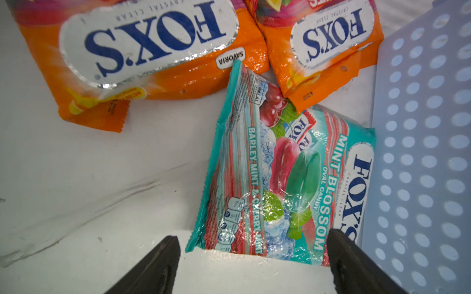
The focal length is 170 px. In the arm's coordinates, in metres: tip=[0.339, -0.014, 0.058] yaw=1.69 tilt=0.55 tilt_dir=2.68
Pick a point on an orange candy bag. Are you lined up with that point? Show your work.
Orange candy bag: at (324, 37)
Spot straight below the gripper: (230, 219)
Offset right in the picture ~ 0.074 m
Offset up in the picture ~ 0.131 m
Picture right, in the arm's axes = (cos(yaw), sin(yaw)) = (cos(1.69), sin(1.69)) = (-0.119, 0.993)
Picture up, in the arm's axes = (-sin(yaw), cos(yaw)) = (-0.993, -0.119)
Move = offset right * picture right + offset up * picture up = 0.074 * (-0.119, 0.993) + 0.131 * (-0.993, -0.119) = (-0.139, 0.058) m
New position = tip + move = (0.339, -0.014) + (-0.139, 0.058) = (0.200, 0.044) m
Length of the move = sqrt((-0.139)**2 + 0.058**2) = 0.151 m
Lined up (within 0.02 m)? 0.151 >= 0.02, so no
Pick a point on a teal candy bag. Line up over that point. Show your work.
Teal candy bag: at (287, 183)
Spot straight below the gripper: (230, 219)
Offset right in the picture ~ 0.051 m
Offset up in the picture ~ 0.020 m
Picture right, in the arm's axes = (cos(yaw), sin(yaw)) = (cos(1.69), sin(1.69)) = (-0.119, 0.993)
Picture up, in the arm's axes = (-sin(yaw), cos(yaw)) = (-0.993, -0.119)
Move = offset right * picture right + offset up * picture up = 0.051 * (-0.119, 0.993) + 0.020 * (-0.993, -0.119) = (-0.026, 0.048) m
New position = tip + move = (0.339, -0.014) + (-0.026, 0.048) = (0.313, 0.034) m
Length of the move = sqrt((-0.026)**2 + 0.048**2) = 0.055 m
Lined up to begin with (within 0.02 m)? 0.055 >= 0.02, so no
